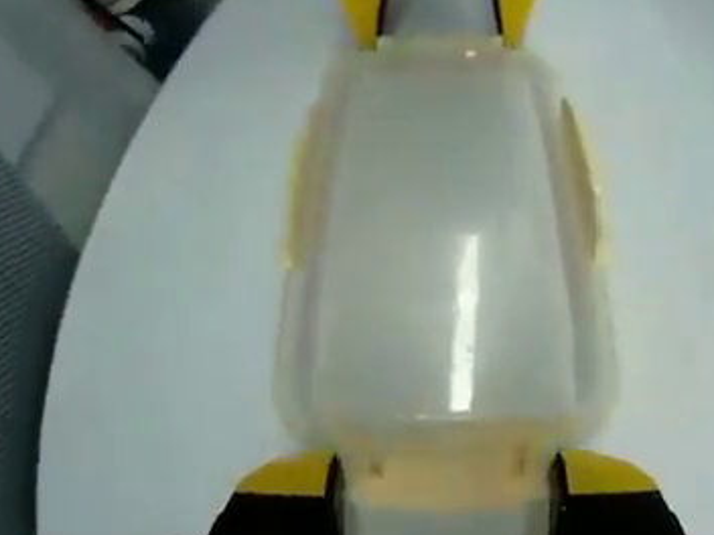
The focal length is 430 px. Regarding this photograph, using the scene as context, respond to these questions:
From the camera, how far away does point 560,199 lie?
15.3cm

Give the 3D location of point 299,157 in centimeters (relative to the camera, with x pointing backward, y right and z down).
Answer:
(-18.4, -2.6, -4.8)

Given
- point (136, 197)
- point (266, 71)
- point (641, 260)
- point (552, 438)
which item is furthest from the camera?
point (266, 71)

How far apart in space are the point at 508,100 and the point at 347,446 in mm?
161

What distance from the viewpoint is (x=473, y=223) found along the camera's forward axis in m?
0.15

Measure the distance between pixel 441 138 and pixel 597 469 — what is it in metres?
0.14

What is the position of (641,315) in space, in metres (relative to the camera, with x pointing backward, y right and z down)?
(-0.128, 0.101, 0.018)

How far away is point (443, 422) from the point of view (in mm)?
126

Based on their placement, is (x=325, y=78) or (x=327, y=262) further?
(x=325, y=78)

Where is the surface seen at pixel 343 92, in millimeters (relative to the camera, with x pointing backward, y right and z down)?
(-198, -9, -85)

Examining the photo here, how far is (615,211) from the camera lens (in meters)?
0.15

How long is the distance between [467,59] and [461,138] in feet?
0.18

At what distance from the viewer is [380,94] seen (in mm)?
193

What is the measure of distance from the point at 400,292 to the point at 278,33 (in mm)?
188

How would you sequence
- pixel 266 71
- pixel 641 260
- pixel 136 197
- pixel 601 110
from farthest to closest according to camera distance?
pixel 266 71 → pixel 136 197 → pixel 601 110 → pixel 641 260

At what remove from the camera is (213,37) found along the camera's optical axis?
24.9cm

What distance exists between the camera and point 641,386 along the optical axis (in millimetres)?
119

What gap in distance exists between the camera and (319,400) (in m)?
0.14

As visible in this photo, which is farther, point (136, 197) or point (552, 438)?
point (136, 197)

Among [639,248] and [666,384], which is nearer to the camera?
[666,384]

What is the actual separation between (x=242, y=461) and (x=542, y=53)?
0.768ft

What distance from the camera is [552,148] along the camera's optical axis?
0.16 m
